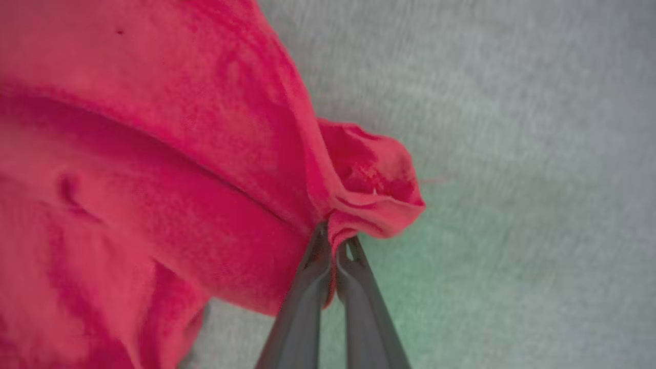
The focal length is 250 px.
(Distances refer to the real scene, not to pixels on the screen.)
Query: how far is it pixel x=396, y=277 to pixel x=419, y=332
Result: Roughly 3.0cm in a straight line.
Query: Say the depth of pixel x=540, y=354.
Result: Roughly 11.8cm.
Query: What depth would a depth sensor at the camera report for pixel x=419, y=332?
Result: 11.8cm from the camera.
